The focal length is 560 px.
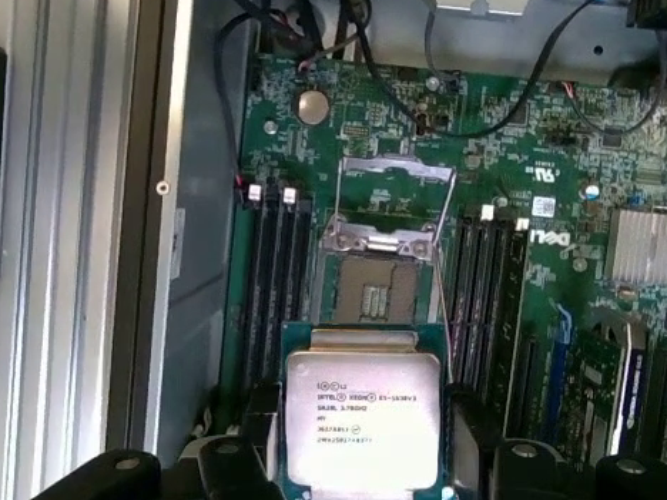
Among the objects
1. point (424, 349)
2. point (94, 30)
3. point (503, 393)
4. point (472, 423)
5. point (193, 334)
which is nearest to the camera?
point (472, 423)

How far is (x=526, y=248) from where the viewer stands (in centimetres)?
31.1

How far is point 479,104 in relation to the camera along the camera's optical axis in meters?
0.336

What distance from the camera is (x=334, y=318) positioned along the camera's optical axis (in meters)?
0.346

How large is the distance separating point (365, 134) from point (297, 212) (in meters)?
0.063

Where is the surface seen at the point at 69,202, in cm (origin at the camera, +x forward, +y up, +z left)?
(37.1, 3.2, 17.8)

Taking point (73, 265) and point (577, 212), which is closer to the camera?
point (577, 212)

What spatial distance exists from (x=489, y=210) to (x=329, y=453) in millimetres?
214

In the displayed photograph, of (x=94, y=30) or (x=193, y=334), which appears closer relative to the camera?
(x=193, y=334)

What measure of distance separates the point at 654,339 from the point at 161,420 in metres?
0.295

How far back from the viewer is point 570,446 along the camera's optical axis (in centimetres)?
31.6

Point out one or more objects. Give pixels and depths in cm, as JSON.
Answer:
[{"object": "open socket", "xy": [386, 285], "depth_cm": 34.3}, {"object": "cpu", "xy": [361, 413], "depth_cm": 14.2}]

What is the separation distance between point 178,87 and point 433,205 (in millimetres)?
192

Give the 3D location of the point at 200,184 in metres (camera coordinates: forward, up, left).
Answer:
(0.264, 0.031, 0.063)

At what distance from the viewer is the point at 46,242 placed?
0.374m

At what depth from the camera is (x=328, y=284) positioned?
1.133ft

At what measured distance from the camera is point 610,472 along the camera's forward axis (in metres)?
0.098

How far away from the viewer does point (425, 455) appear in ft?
0.463
